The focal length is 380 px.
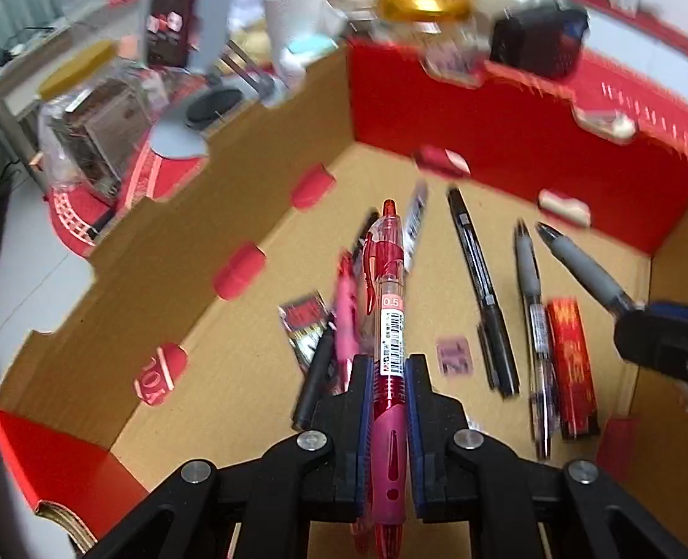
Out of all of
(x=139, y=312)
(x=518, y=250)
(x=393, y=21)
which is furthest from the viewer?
(x=393, y=21)

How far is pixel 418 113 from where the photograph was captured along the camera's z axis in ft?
0.748

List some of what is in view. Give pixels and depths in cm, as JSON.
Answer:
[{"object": "red gel pen", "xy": [387, 296], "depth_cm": 13.5}]

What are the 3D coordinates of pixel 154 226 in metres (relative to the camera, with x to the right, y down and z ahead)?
(-0.089, -0.024, 0.159)

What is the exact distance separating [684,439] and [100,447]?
280 mm

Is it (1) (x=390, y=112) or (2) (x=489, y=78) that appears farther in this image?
(1) (x=390, y=112)

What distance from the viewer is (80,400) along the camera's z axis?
0.145m

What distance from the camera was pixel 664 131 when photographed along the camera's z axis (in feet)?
0.905

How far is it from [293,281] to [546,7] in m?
0.351

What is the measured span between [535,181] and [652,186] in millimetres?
78

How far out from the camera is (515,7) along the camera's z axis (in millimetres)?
258

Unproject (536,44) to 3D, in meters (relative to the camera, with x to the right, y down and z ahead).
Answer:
(0.165, -0.211, 0.256)

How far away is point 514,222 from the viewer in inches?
8.80

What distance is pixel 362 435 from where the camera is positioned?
83 millimetres

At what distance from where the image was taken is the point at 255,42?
35.8 centimetres

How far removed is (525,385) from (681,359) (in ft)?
0.331

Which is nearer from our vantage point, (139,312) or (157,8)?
(139,312)

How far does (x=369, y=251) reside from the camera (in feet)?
0.486
